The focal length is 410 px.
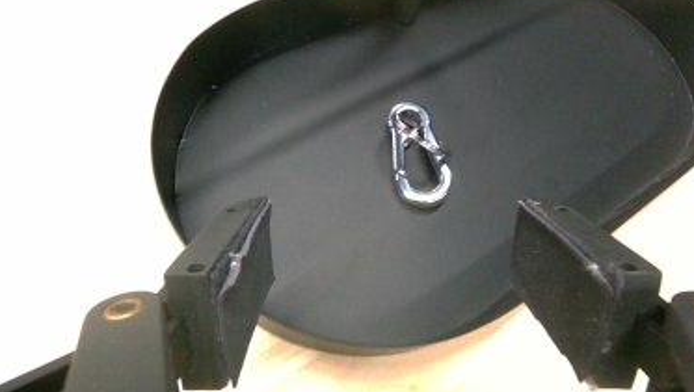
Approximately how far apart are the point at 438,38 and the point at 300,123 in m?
0.10

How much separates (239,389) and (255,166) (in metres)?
0.08

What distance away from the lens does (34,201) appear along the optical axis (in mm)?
147

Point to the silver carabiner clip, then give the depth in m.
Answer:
[419, 155], 0.181 m

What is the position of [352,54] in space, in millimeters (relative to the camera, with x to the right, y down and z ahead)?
(3, -70, 201)

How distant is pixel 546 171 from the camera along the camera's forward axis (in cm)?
18.8

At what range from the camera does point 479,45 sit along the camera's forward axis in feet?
0.72

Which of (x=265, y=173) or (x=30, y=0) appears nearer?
(x=265, y=173)

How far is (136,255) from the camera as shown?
0.14 m

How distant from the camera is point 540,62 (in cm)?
22.1

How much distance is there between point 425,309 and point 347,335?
3.1 cm

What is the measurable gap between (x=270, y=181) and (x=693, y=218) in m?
0.20

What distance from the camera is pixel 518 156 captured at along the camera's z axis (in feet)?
0.62

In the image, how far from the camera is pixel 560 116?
0.21m

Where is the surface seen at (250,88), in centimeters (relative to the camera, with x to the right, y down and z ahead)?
(-4.3, -4.9, 18.3)

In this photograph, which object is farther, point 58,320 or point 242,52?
point 242,52

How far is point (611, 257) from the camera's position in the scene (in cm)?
7.0

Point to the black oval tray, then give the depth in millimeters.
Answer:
(237,97), 179 millimeters

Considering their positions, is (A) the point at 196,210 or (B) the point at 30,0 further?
(B) the point at 30,0
